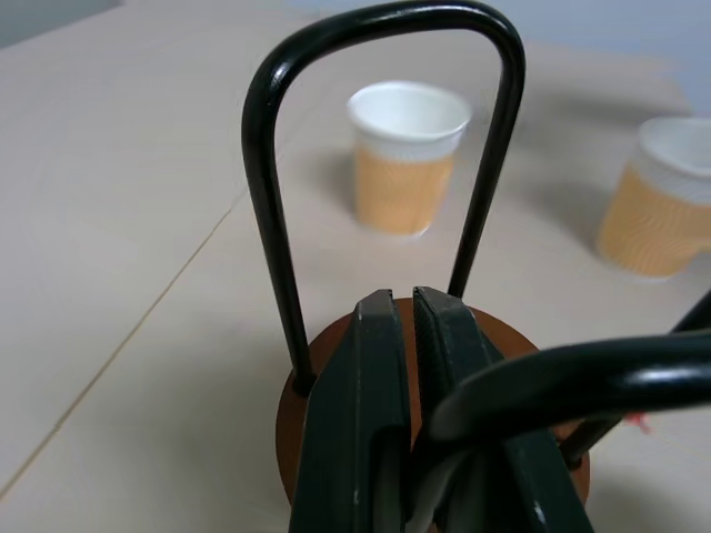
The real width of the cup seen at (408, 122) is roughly 6.2 cm.
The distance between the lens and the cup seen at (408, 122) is 29.9 cm.
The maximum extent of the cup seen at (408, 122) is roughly 10.0 cm.
